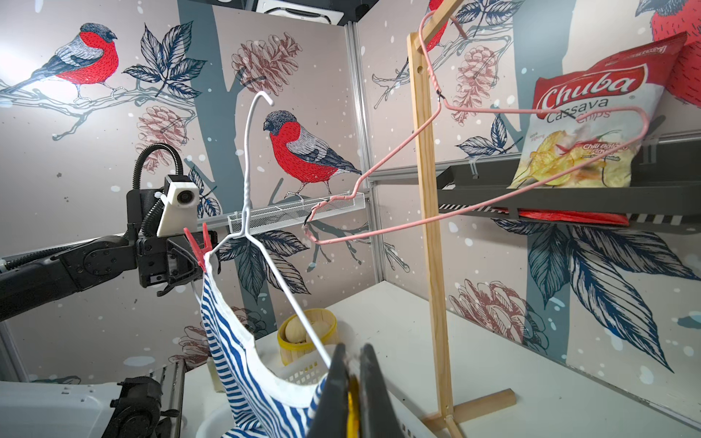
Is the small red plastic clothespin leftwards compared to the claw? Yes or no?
Yes.
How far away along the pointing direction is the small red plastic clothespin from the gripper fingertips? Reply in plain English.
It's 18.7 cm.
